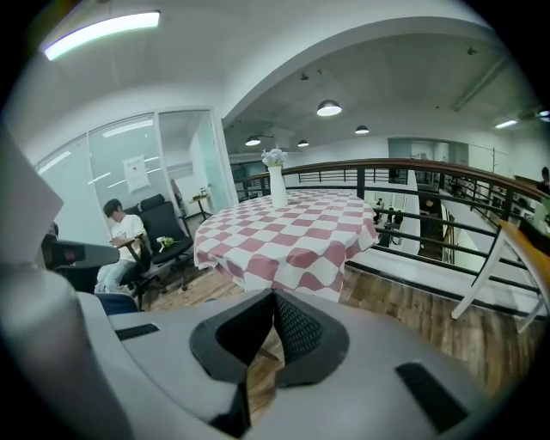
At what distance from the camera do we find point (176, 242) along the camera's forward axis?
1.366 meters

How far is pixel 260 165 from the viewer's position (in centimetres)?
652.2

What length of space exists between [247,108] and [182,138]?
2440mm

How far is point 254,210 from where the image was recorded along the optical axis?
815 millimetres

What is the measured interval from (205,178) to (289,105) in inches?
147.02

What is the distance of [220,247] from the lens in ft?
1.426

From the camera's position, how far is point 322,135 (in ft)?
16.796

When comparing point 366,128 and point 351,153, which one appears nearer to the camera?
point 366,128

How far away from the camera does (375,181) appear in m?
4.926

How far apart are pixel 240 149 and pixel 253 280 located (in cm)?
562.7

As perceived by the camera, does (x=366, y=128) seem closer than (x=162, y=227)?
No

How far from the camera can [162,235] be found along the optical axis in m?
1.364

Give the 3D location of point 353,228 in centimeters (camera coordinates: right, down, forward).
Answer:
(26.6, 1.2, 40.8)

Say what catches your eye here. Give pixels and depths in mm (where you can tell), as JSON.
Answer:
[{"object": "dark blue chair", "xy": [118, 303]}, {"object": "round table", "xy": [296, 241], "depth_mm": 398}, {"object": "person", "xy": [123, 239]}, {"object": "black office chair", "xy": [163, 226], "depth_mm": 1394}, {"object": "railing", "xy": [446, 171]}]

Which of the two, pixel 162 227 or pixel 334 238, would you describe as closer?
pixel 334 238

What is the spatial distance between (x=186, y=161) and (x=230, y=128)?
2039mm

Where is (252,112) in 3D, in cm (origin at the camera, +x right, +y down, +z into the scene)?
(-83.3, -394.7, 369.1)

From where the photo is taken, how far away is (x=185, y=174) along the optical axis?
3.843m
